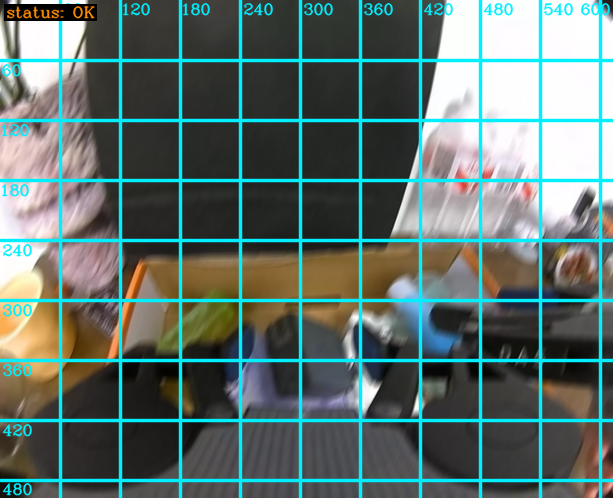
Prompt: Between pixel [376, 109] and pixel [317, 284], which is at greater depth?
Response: Pixel [317, 284] is the more distant one.

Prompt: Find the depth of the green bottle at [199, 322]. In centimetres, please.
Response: That's 22.8 centimetres.

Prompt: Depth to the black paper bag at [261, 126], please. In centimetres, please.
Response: It's 17.9 centimetres away.

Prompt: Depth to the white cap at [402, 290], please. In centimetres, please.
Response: The camera is 27.0 centimetres from the white cap at [402, 290].

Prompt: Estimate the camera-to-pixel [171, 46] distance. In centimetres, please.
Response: 13.0 centimetres or so.

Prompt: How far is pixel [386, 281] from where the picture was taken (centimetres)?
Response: Approximately 28.8 centimetres.

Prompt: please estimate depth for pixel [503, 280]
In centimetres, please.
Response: 34.4 centimetres from the camera.

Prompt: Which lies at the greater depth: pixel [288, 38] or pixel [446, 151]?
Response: My answer is pixel [446, 151].

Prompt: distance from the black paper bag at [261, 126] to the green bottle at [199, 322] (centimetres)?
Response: Around 16.2 centimetres, point to point.

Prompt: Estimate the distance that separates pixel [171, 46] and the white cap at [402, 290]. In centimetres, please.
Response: Around 28.2 centimetres.

